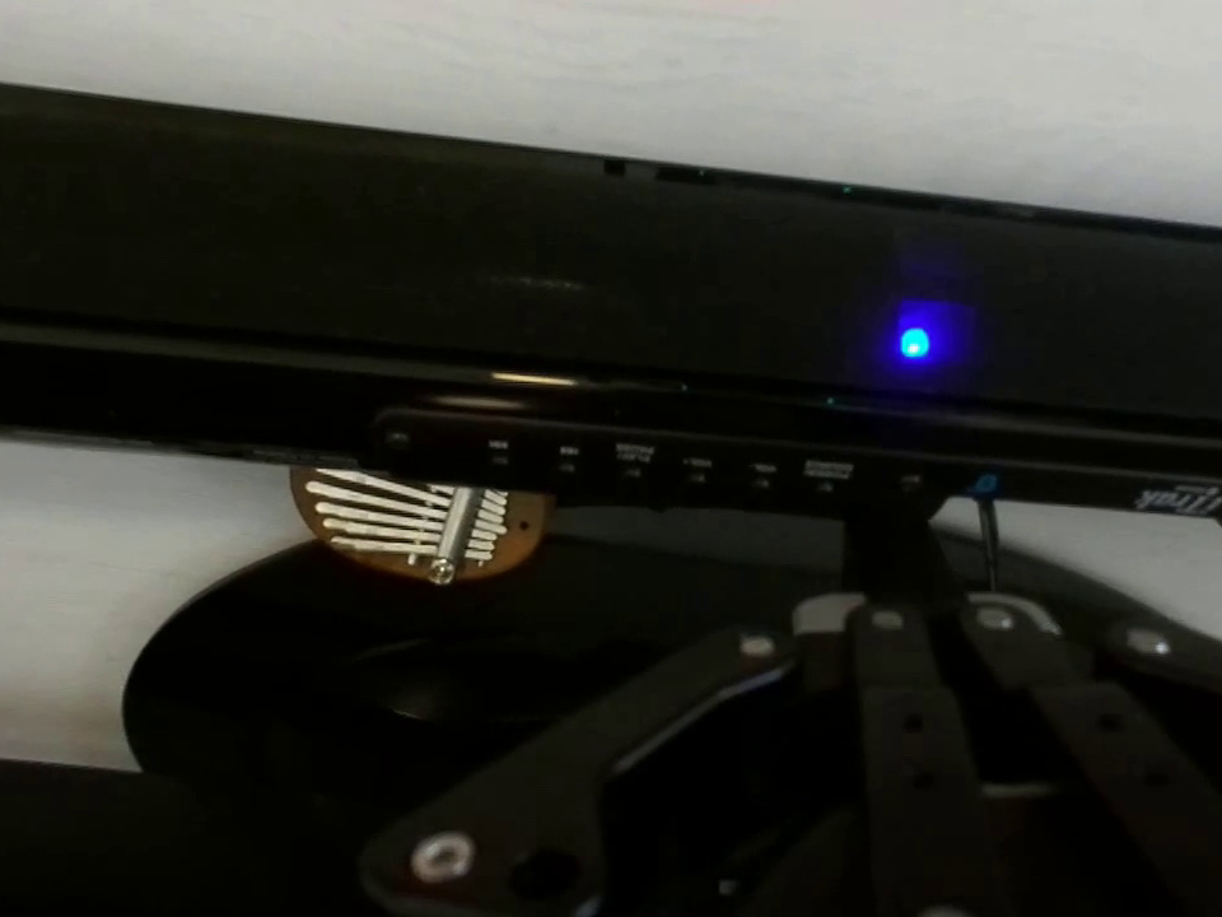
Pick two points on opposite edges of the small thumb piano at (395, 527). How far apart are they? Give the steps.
Physical size: about 6.3 cm
Edges: (302, 516), (539, 544)
Apparent size = sqrt((539 - 302)^2 + (544 - 516)^2) = 239 px
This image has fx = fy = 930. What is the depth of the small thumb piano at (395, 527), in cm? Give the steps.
Distance = focal length * physical size / apparent size = 930 * 6.3 / 239 = 24.5 cm
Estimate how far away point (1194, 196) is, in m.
0.247
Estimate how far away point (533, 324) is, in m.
0.179
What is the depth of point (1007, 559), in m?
0.297
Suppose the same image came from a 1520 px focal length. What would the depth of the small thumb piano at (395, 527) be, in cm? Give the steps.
Distance = focal length * physical size / apparent size = 1520 * 6.3 / 239 = 40.1 cm
